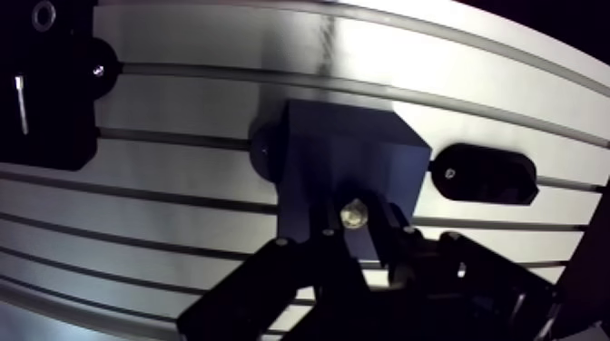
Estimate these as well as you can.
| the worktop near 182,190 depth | 26 centimeters |
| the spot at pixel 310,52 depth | 21 centimeters |
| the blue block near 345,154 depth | 17 centimeters |
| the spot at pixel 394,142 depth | 17 centimeters |
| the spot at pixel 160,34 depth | 21 centimeters |
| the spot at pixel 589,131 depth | 24 centimeters |
